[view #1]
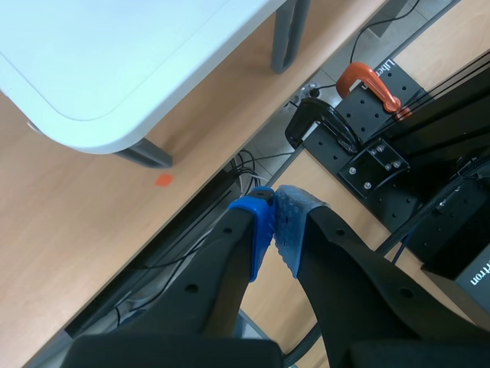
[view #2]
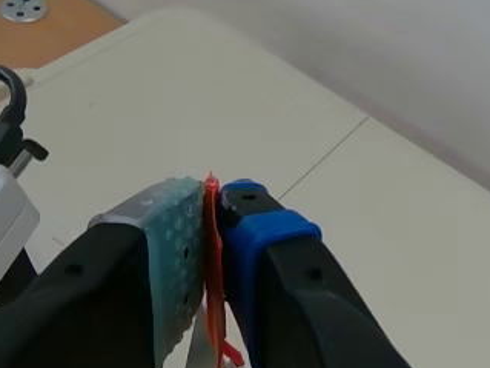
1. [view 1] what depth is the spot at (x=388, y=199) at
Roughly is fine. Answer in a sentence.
I'd estimate 44cm.
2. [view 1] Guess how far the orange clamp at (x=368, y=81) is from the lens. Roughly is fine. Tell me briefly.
Approximately 44cm.
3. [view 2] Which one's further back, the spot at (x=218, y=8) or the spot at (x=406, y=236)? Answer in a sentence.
The spot at (x=218, y=8) is more distant.
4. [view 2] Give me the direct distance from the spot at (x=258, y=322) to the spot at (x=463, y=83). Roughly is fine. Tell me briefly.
~65cm
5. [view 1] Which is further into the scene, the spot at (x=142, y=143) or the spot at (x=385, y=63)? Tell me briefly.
The spot at (x=385, y=63).
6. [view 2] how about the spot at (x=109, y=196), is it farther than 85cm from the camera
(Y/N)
N
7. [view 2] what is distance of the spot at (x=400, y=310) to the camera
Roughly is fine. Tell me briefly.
Looks like 49cm.
